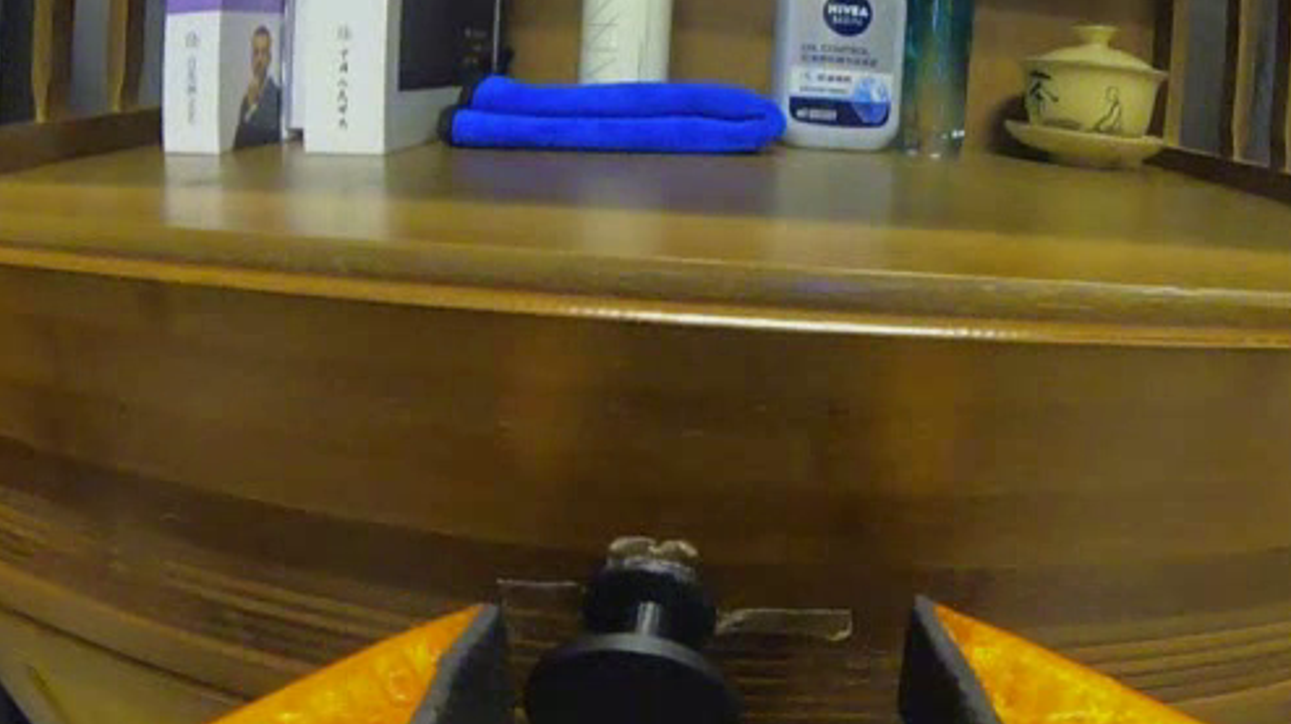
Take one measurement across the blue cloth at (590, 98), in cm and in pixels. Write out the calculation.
Physical size ~ 12.3 cm
Edge pixels: (471, 95), (772, 103)
Size in pixels = sqrt((772 - 471)**2 + (103 - 95)**2) = 301 px
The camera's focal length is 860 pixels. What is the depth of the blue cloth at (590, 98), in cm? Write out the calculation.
Depth = focal length * physical size / size in pixels = 860 * 12.3 / 301 = 35.1 cm
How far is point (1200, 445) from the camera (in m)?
0.16
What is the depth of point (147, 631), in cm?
18.6
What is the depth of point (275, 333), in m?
0.16
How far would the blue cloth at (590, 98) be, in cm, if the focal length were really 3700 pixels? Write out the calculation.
Depth = focal length * physical size / size in pixels = 3700 * 12.3 / 301 = 151.2 cm
